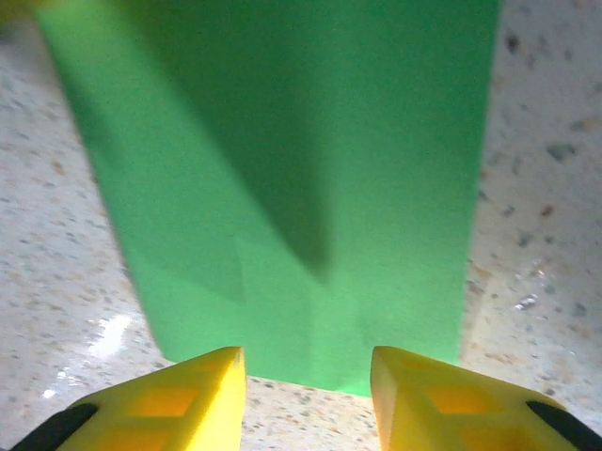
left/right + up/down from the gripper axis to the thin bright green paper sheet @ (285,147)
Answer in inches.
0.2 inches left and 2.1 inches up
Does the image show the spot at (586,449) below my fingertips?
yep
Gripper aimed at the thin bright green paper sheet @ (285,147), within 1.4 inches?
nope
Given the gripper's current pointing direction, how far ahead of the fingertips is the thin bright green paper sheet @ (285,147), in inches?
0.5 inches
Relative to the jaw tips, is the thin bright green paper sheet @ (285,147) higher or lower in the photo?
higher
